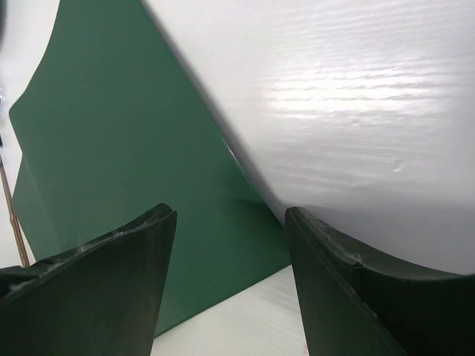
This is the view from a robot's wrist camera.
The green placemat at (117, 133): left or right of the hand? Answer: left
